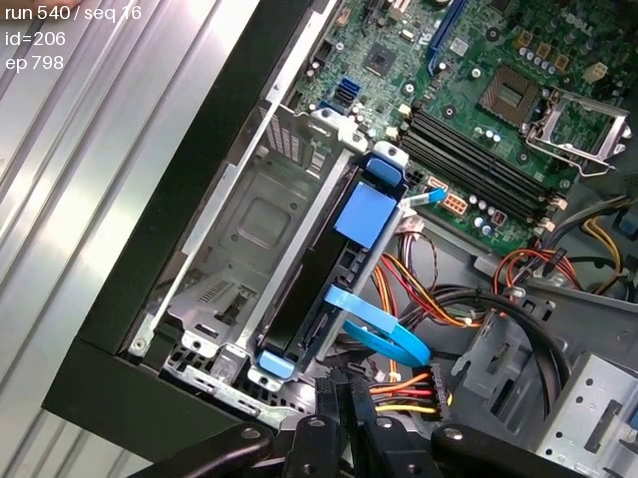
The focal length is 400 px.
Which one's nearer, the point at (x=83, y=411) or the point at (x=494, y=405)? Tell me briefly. Looks like the point at (x=83, y=411).
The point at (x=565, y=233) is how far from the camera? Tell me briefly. Approximately 33.2 cm.
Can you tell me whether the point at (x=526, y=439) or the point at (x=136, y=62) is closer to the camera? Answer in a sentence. It's the point at (x=526, y=439).
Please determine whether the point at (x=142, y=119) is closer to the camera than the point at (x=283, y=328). No.
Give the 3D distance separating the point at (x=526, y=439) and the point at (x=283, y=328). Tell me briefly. About 17.4 cm, straight-line.
